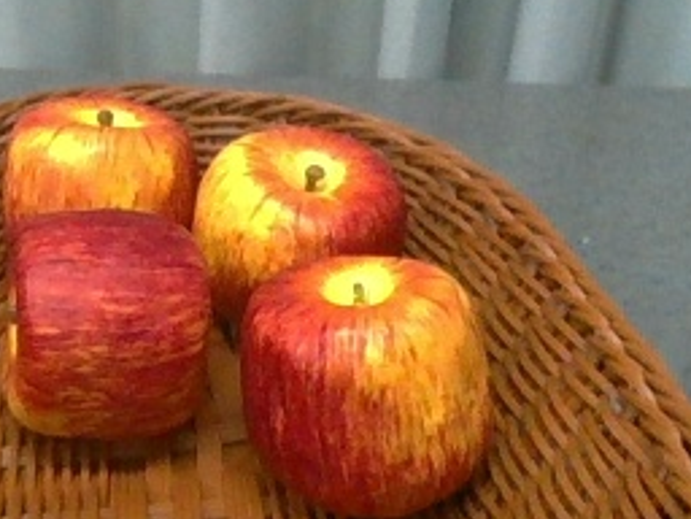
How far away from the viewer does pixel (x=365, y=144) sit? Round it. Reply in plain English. Roughly 41 centimetres from the viewpoint.
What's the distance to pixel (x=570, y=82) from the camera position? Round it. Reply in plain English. It's about 70 centimetres away.
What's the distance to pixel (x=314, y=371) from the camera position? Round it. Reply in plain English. 27 centimetres, roughly.
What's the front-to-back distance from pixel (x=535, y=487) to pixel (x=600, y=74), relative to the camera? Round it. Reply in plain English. About 42 centimetres further away.
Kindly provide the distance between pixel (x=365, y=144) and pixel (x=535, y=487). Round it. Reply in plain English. ~16 centimetres
